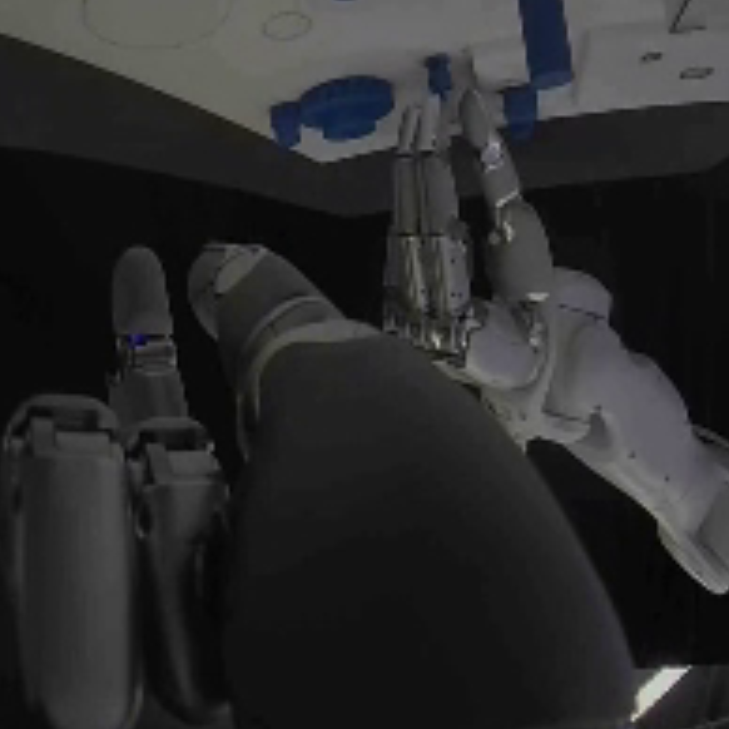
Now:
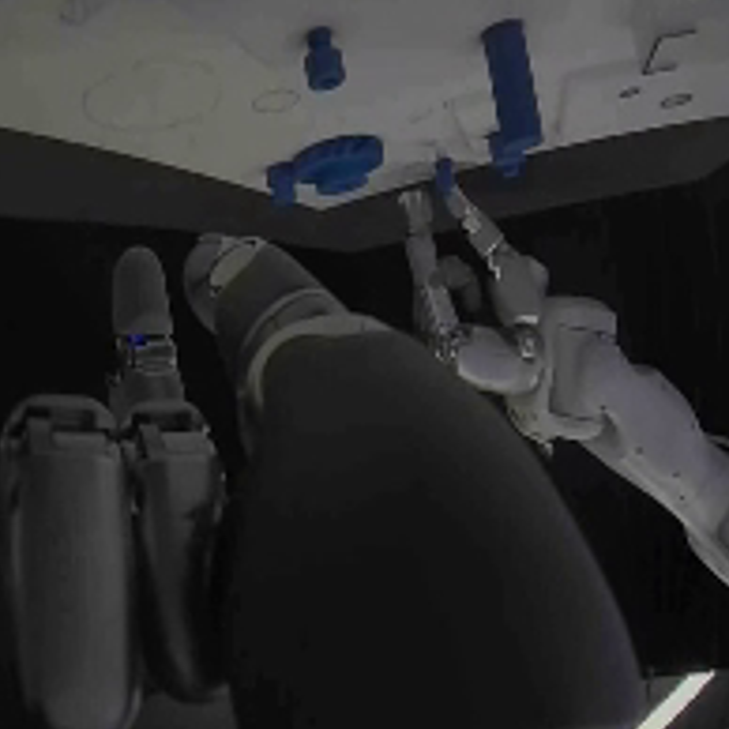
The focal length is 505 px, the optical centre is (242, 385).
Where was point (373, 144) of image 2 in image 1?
[384, 88]
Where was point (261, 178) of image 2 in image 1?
[264, 119]
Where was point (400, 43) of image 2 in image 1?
out of view
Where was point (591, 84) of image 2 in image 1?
[614, 43]
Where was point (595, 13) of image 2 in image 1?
out of view
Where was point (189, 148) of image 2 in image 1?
[192, 74]
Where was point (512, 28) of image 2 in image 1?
out of view
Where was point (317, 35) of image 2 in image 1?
out of view
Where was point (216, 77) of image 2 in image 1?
out of view
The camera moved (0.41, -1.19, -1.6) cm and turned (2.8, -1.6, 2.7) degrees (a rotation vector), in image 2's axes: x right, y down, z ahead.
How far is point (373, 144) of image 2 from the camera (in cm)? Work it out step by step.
Match in image 1: (384, 88)
Lens distortion: too large to triangulate
Estimated depth: about 30.0 cm
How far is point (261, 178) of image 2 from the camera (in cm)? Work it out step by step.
Match in image 1: (264, 119)
Lens distortion: too large to triangulate
Estimated depth: about 35.1 cm
